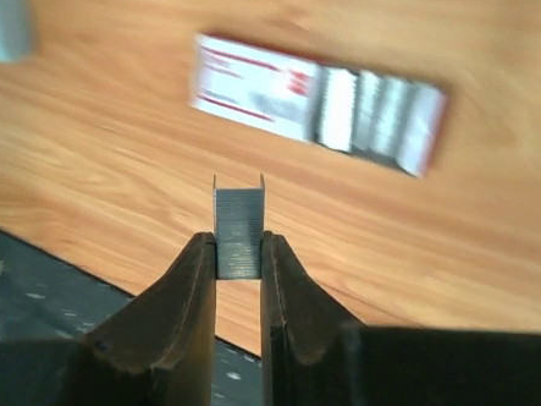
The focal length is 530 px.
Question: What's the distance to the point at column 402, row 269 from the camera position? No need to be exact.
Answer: I'd estimate 10 inches.

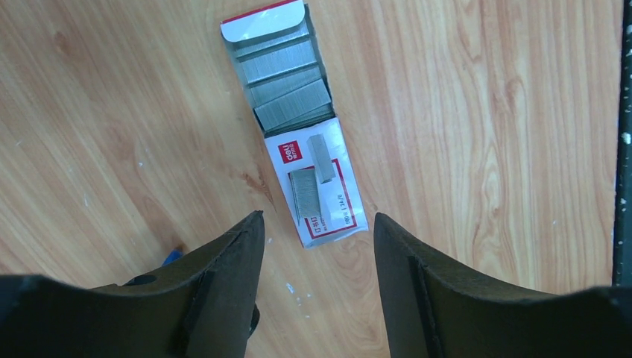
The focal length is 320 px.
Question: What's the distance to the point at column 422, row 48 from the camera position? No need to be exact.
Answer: I'd estimate 6 inches.

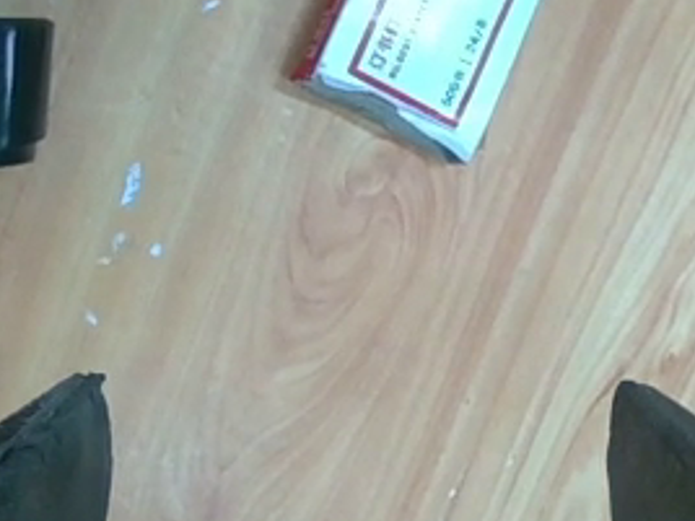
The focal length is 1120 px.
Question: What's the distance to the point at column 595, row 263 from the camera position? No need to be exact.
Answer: I'd estimate 10 inches.

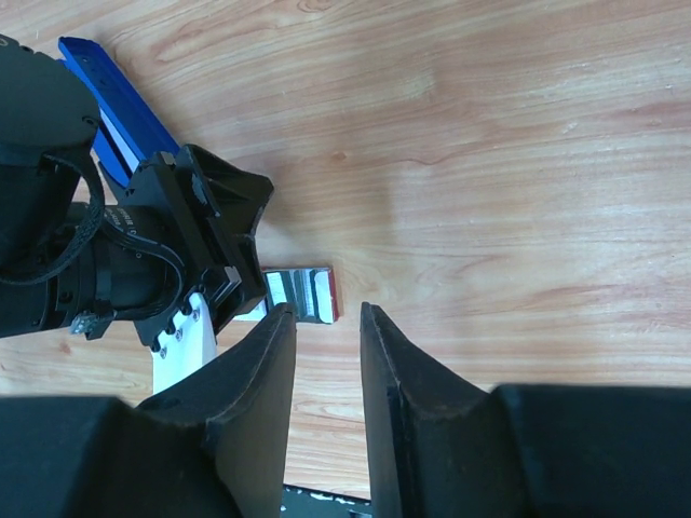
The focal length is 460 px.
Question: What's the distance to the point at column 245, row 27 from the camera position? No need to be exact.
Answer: I'd estimate 12 inches.

